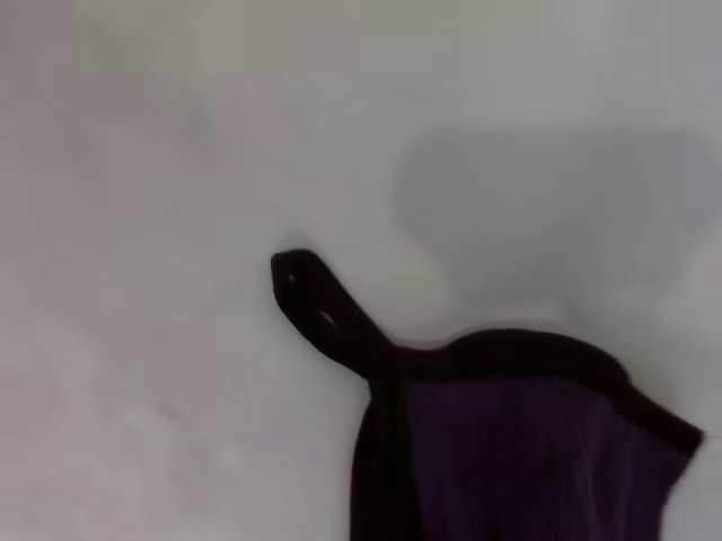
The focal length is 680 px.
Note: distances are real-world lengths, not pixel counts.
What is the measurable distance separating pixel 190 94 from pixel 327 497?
11.7 cm

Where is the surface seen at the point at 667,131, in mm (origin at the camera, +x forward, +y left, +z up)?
(221, -96, 45)

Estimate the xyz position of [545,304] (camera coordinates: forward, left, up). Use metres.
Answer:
(0.205, -0.053, -0.010)

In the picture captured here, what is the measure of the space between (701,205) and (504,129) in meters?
0.069

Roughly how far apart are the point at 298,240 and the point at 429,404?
58 millimetres

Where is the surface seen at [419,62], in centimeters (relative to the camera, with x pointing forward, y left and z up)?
(20.5, -1.5, 6.3)

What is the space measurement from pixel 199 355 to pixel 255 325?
0.017 m

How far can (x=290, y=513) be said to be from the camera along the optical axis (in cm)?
18.2

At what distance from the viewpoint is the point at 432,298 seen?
0.198 metres

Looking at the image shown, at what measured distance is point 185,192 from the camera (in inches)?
7.35

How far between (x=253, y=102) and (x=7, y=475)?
0.116m

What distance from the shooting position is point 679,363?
212 millimetres

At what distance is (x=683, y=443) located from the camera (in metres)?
0.198

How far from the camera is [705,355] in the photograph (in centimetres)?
21.4

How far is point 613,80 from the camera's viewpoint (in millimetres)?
219

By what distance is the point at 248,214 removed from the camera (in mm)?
189

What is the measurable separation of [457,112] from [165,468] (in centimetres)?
13.0

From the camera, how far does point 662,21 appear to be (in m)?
0.225
